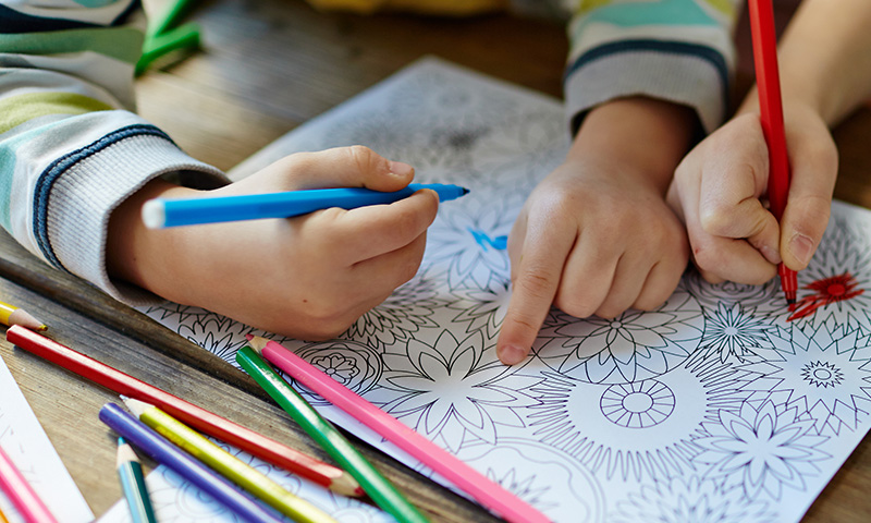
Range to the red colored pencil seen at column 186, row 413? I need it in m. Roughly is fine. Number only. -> 0.35
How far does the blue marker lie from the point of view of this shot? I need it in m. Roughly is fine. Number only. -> 0.34
